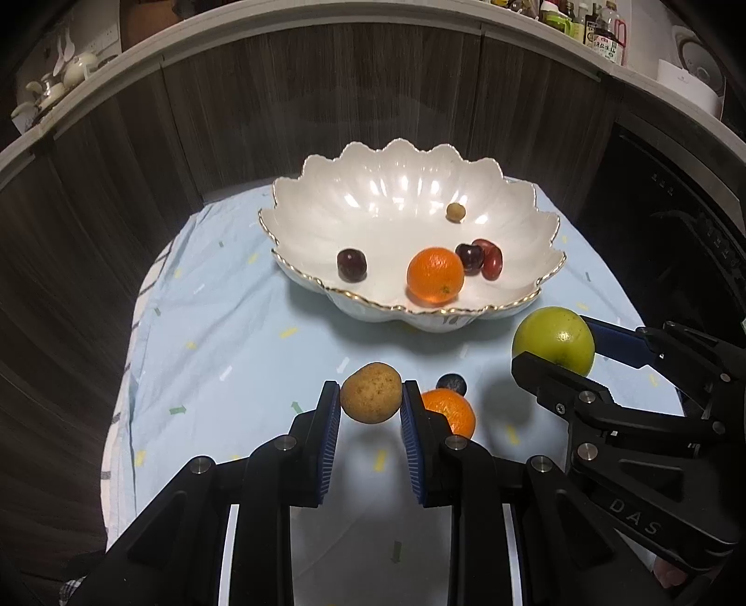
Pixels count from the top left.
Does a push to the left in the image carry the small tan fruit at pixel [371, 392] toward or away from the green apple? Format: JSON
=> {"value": "away from"}
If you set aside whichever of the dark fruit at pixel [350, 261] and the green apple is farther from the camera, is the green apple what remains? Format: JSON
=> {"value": "yes"}
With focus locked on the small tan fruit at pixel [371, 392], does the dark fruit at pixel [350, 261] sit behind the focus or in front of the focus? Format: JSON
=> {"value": "behind the focus"}
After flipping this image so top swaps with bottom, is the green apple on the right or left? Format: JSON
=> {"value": "right"}
